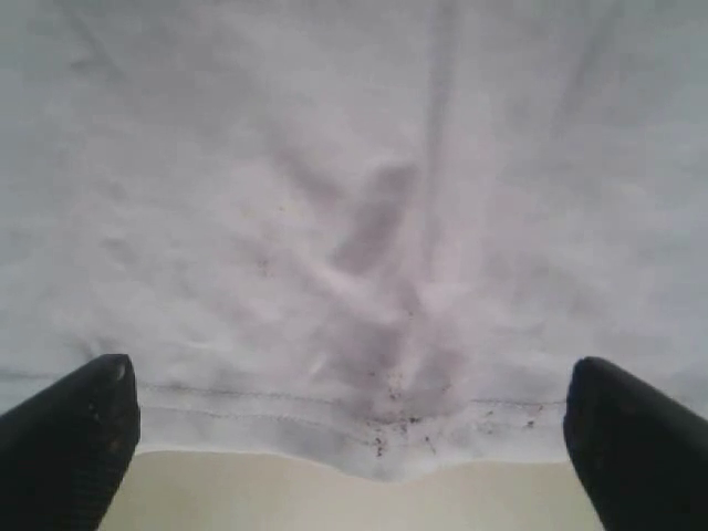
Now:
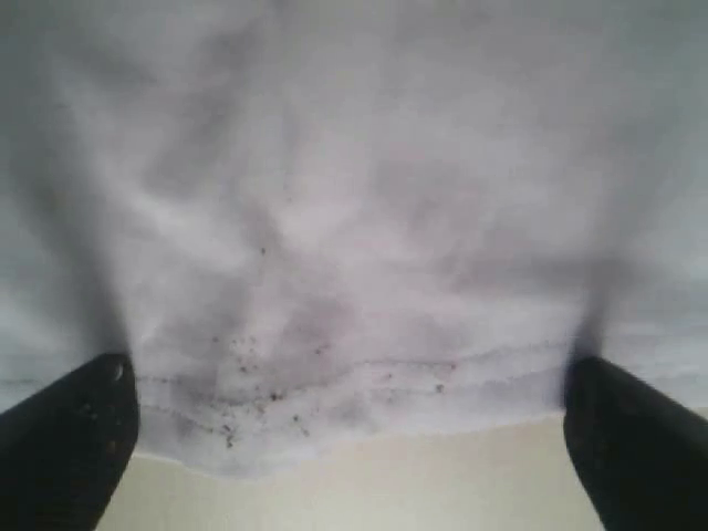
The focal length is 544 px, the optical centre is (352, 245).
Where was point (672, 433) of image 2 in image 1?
on the gripper
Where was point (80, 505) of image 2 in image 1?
on the gripper
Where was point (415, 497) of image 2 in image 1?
[513, 510]
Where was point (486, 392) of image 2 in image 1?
hidden
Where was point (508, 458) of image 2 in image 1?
hidden
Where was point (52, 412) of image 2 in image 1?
on the gripper
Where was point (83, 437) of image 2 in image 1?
on the gripper
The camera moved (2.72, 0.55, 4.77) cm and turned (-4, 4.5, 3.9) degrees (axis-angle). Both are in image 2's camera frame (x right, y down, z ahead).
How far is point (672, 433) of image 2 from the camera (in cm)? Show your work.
In image 1: it moves with the camera, so can't triangulate
Estimated depth ≈ 8.7 cm
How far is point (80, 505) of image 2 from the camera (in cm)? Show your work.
In image 1: it moves with the camera, so can't triangulate
Estimated depth ≈ 9.8 cm
